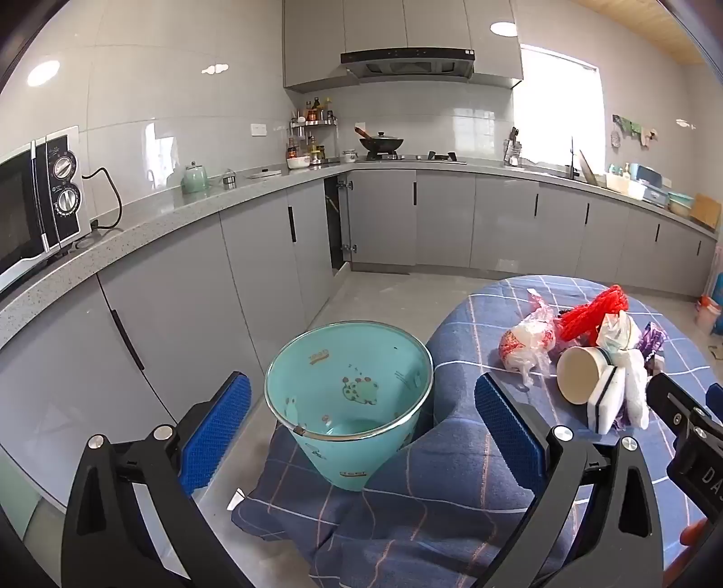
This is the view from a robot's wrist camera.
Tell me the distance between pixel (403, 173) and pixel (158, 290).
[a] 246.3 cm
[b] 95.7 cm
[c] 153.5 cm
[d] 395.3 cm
c
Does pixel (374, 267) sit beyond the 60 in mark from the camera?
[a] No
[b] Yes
b
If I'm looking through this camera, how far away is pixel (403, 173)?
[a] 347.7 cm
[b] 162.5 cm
b
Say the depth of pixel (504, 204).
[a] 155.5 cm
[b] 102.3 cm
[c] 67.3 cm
a
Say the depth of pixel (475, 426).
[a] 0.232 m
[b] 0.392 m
a
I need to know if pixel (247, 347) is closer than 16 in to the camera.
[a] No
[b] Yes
a
